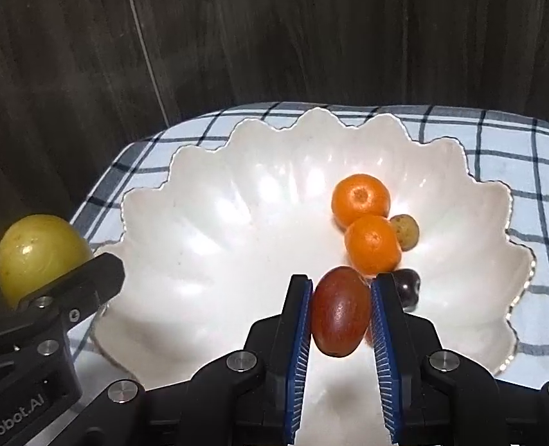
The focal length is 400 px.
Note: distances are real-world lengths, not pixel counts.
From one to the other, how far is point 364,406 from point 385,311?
0.150 m

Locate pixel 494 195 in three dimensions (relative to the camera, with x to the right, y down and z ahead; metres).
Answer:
(0.149, -0.017, 0.240)

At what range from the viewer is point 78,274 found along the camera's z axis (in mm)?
141

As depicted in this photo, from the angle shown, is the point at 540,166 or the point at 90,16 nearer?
the point at 540,166

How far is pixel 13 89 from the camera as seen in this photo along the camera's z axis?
1.351ft

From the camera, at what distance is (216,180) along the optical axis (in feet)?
1.110

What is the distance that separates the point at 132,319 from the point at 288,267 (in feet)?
0.409

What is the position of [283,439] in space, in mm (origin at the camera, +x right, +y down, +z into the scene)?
(0, 40, 66)

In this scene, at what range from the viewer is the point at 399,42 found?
635 millimetres

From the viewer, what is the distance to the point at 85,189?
0.550 meters

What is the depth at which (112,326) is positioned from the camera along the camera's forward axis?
0.228 metres

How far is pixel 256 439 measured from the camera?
0.068 meters

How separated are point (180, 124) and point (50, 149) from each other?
20.0cm

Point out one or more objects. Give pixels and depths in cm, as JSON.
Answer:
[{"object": "red oval fruit", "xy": [340, 312], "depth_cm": 12.1}, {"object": "white scalloped shell-shaped dish", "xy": [220, 225], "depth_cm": 33.5}, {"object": "small yellowish fruit", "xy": [406, 231], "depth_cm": 28.1}, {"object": "large yellow-green round fruit", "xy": [40, 257], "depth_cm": 14.0}]

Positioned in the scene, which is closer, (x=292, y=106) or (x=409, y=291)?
(x=409, y=291)

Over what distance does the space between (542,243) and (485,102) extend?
0.353 m

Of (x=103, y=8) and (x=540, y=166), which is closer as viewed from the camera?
(x=540, y=166)

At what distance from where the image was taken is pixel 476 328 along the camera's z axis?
210mm
